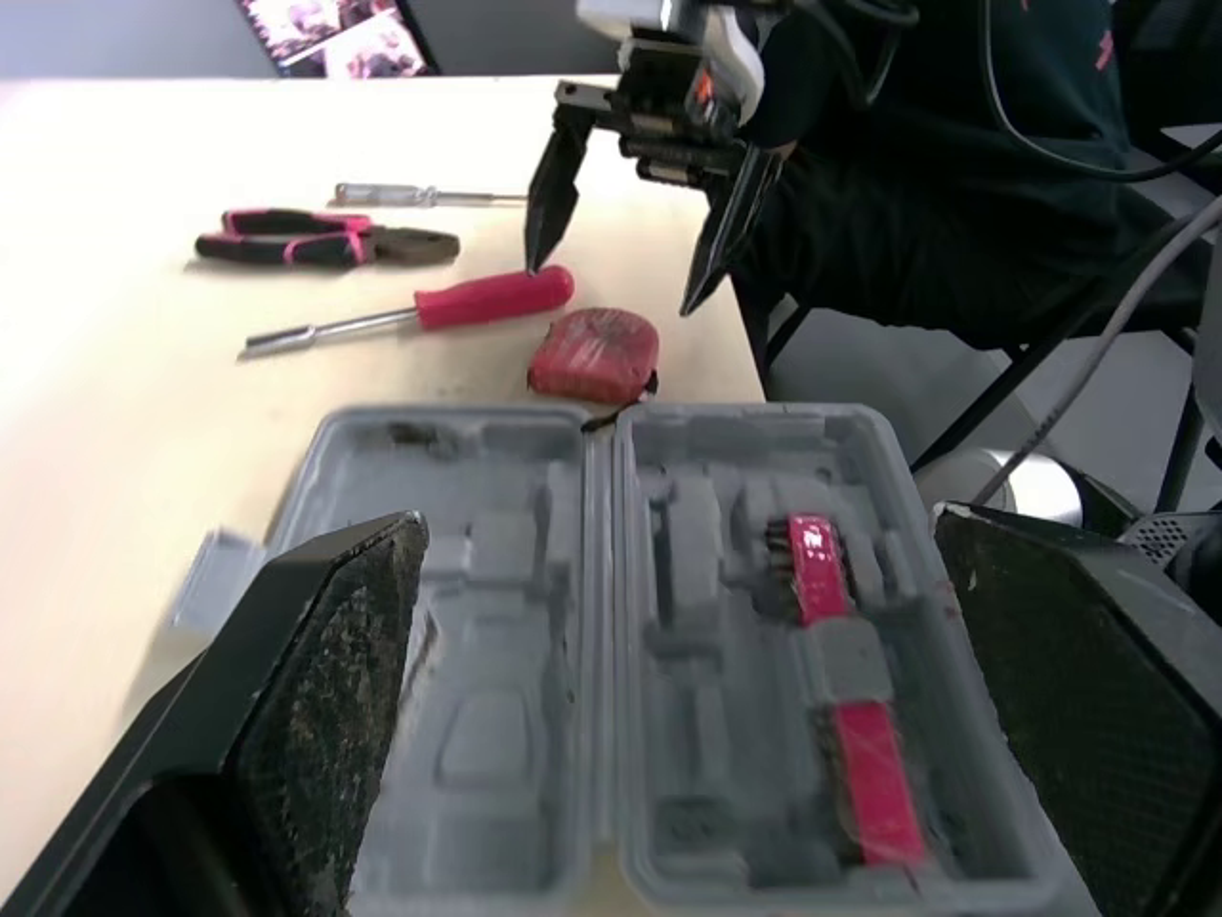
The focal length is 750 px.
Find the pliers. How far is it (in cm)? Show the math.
Position in the image: (256, 237)
Edges: (205, 234), (459, 242)
Span in pixels = √((459 - 205)² + (242 - 234)²) = 254 px
Physical span ≈ 15.1 cm
Distance = focal length × physical span / span in pixels = 750 × 15.1 / 254 = 44.6 cm
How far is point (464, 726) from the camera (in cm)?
22.7
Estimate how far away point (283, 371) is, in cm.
36.5
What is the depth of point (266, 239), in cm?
43.3
